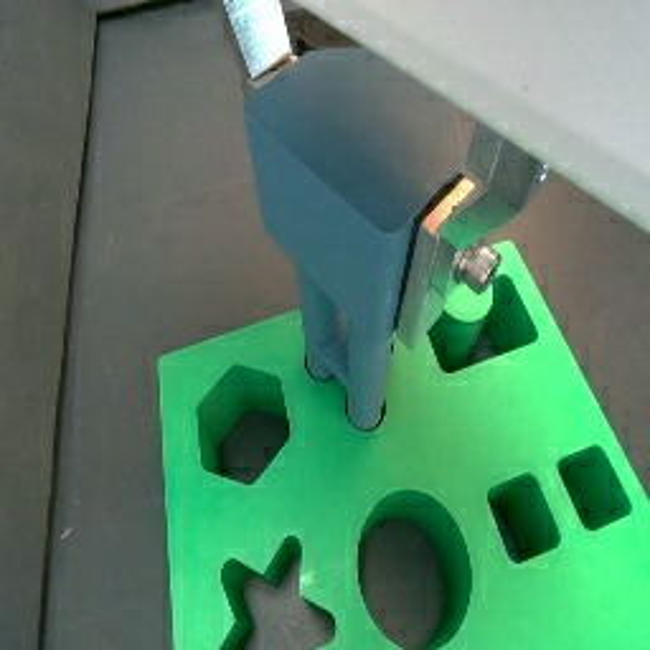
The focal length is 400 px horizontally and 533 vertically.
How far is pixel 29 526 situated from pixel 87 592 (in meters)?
0.05

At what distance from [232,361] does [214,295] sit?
0.09 metres

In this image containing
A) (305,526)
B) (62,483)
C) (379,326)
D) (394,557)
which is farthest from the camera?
(62,483)

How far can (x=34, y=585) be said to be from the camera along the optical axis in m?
0.23

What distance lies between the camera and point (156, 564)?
0.24m

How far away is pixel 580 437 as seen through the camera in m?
0.20

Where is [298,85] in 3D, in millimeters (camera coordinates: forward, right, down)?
(139, -7, -64)

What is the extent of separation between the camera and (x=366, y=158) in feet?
0.42

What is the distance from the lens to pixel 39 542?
9.49 inches

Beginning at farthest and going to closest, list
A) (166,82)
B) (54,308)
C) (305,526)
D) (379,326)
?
(166,82) > (54,308) > (305,526) > (379,326)

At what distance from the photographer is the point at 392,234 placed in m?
0.12

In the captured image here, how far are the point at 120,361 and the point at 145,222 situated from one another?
0.340 ft

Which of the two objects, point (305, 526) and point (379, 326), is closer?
point (379, 326)

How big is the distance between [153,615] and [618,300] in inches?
13.93

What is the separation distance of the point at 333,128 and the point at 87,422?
9.60 inches

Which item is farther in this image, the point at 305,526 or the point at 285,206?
the point at 305,526

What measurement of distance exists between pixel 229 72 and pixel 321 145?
1.156ft

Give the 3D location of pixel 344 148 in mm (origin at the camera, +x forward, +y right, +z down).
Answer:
(129, 9, -44)

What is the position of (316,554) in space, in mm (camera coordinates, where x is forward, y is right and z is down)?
(191, -1, 82)

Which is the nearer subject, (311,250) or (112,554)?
(311,250)

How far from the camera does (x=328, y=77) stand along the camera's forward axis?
0.14 metres

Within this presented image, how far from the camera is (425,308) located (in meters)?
0.14

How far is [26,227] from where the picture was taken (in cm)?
31.0
